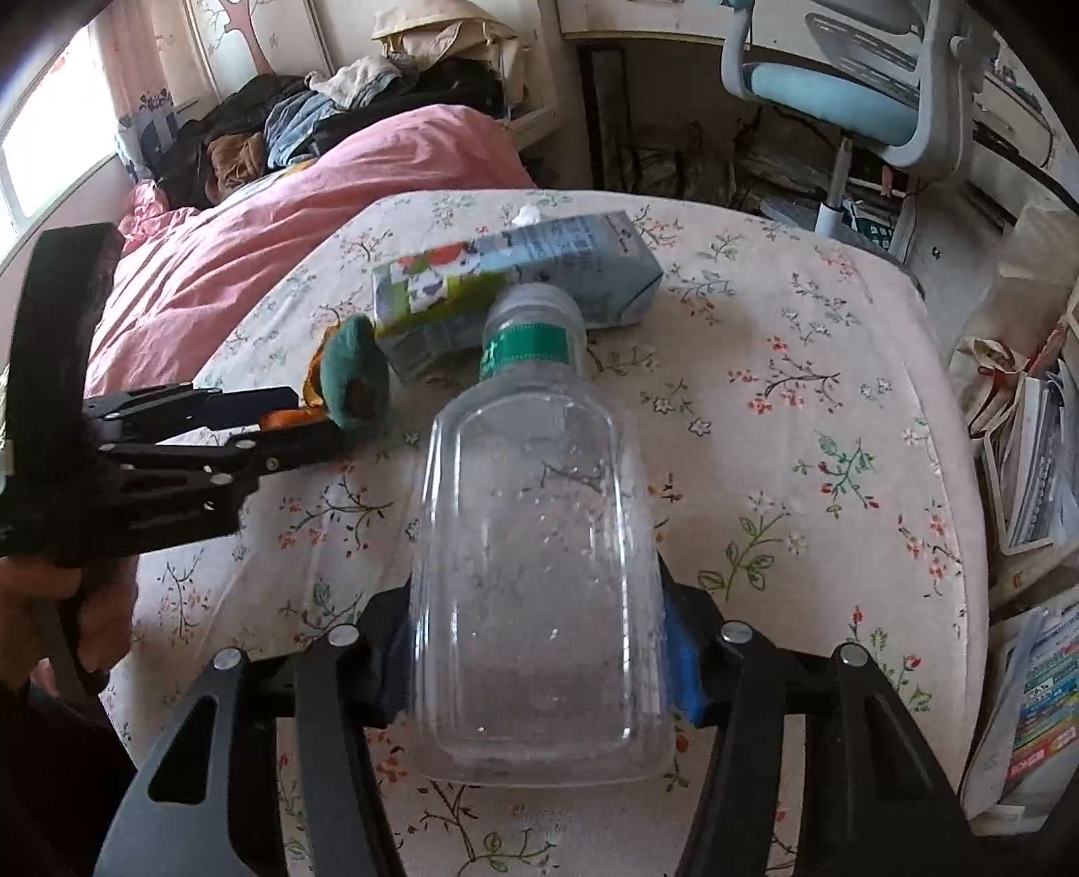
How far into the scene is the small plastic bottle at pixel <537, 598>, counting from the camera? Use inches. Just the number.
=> 3.3
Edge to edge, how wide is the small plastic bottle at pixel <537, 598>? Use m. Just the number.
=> 0.054
